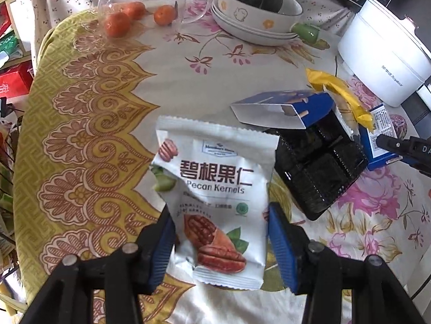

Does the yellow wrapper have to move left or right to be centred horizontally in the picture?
Left

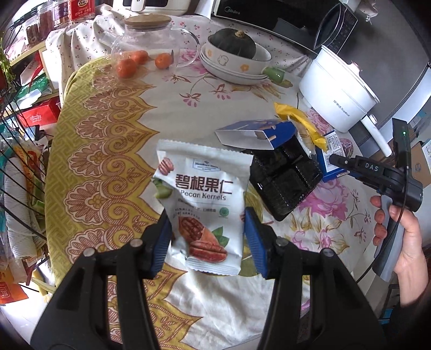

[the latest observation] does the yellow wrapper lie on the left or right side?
Right

